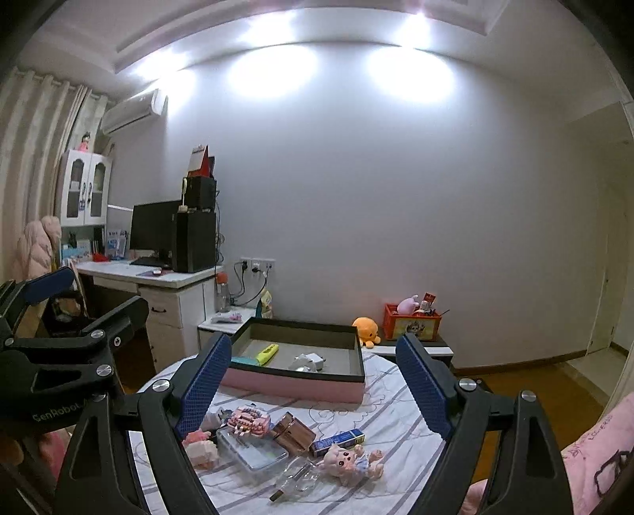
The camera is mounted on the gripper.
Depth of the small doll near column 351, row 461 from the viewer?
[a] 0.2 feet [b] 0.4 feet [c] 0.7 feet [d] 0.1 feet
c
the depth at the surface at column 433, row 168?
[a] 2.7 feet [b] 4.4 feet [c] 7.1 feet
b
Are the camera and the surface at column 403, row 188 separated by more than 2.2 feet?
[a] No [b] Yes
b
From this vantage point, how far off is the surface at column 383, row 178?
[a] 4.5 feet [b] 12.4 feet [c] 2.8 feet [d] 7.5 feet
a
Estimate the camera's range to the surface at column 132, row 192.
[a] 5.4 feet [b] 2.5 feet [c] 1.7 feet [d] 3.6 feet
a
Between the surface at column 192, row 440 and the surface at column 341, row 182, what's closest to the camera?
[a] the surface at column 192, row 440 [b] the surface at column 341, row 182
a
At what distance from the camera does the surface at column 334, row 118 appear?
[a] 1.1 feet [b] 4.5 feet [c] 2.2 feet [d] 8.9 feet
b
Determine the distance from the surface at column 192, row 440 to the small doll near column 351, row 461.
[a] 0.7 feet [b] 0.3 feet
a
